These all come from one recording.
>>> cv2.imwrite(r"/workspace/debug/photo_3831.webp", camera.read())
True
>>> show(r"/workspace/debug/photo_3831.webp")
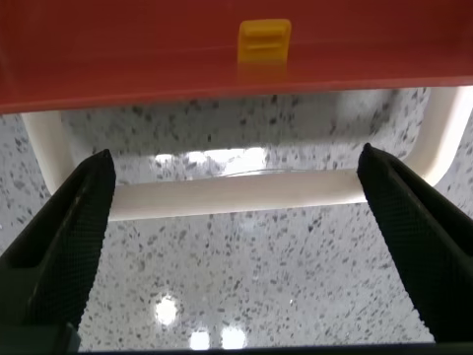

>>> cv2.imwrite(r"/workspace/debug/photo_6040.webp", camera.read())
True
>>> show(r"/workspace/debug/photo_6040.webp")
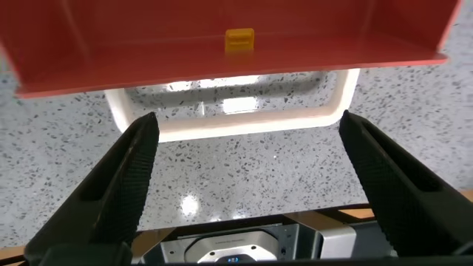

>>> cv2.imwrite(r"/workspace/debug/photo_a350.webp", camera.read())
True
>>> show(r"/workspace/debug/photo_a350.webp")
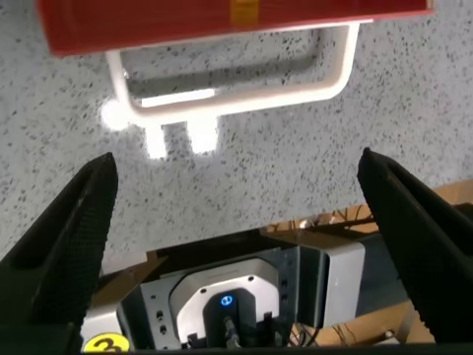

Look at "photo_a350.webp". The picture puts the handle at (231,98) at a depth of 20cm.
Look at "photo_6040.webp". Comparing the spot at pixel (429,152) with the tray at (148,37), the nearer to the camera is the tray at (148,37).
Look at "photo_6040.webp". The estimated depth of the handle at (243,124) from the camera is 15cm.
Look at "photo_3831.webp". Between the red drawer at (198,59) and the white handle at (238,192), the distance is 5cm.
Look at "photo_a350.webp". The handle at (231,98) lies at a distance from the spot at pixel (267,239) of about 26cm.
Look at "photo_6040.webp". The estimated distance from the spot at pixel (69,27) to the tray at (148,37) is 4cm.
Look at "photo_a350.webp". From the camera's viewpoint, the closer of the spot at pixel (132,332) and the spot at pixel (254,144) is the spot at pixel (254,144).
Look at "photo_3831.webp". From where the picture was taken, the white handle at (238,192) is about 12cm away.
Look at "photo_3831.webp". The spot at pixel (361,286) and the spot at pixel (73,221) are 18cm apart.
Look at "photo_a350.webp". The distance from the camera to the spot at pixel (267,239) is 42cm.
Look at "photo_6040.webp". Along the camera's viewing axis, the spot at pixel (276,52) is 13cm out.
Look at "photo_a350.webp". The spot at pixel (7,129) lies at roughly 19cm from the camera.
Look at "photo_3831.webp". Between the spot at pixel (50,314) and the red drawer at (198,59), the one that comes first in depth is the spot at pixel (50,314).
